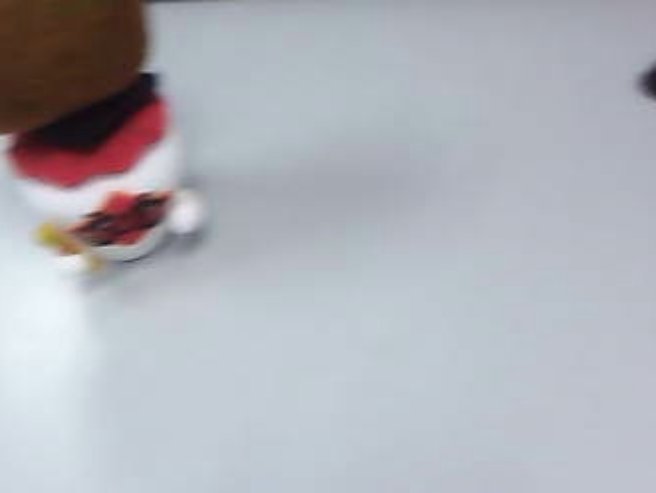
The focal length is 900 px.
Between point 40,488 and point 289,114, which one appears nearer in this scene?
point 40,488

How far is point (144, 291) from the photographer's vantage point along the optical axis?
0.282m

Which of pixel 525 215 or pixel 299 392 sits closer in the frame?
pixel 299 392

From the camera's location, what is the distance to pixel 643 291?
260 mm

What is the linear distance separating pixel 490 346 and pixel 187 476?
88mm

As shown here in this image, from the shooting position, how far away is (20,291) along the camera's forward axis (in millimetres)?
289

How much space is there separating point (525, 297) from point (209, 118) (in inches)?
5.68

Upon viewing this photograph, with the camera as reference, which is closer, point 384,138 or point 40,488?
point 40,488

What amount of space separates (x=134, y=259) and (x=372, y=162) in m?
0.088

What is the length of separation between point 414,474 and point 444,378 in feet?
0.098

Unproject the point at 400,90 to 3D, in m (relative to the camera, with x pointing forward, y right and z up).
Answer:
(0.341, 0.027, 0.058)

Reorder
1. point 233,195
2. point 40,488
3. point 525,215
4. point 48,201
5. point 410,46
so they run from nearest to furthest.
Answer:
point 40,488 → point 48,201 → point 525,215 → point 233,195 → point 410,46

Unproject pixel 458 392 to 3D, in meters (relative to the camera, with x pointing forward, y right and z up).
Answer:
(0.243, 0.034, -0.038)

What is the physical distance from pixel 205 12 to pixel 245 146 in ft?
0.335

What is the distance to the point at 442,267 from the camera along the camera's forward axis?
0.901 feet

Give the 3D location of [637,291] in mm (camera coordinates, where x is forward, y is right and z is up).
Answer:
(260, 84, -12)

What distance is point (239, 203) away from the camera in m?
0.307

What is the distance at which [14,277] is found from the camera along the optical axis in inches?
11.60

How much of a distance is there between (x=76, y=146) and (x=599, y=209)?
15.8cm

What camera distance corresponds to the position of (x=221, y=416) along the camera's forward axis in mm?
245

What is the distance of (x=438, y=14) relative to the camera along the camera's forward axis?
0.373 m

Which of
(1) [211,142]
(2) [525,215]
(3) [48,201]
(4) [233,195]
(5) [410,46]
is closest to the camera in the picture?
(3) [48,201]

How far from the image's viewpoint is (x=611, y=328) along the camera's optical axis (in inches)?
9.92
